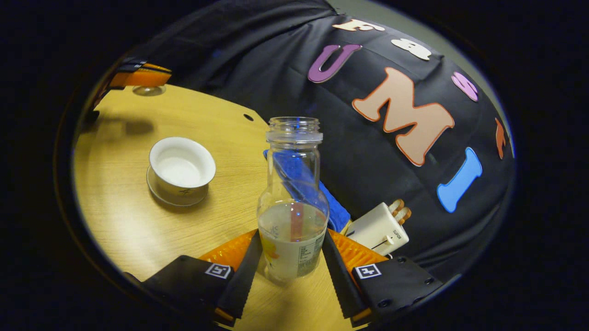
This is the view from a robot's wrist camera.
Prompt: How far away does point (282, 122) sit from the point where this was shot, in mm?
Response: 82 mm

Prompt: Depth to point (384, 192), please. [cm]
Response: 46.1 cm

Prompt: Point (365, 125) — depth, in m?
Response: 0.473 m

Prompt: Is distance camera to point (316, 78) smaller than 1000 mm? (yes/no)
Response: yes

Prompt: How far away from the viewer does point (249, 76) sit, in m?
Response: 0.549 m

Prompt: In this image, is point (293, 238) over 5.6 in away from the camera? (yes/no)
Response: no

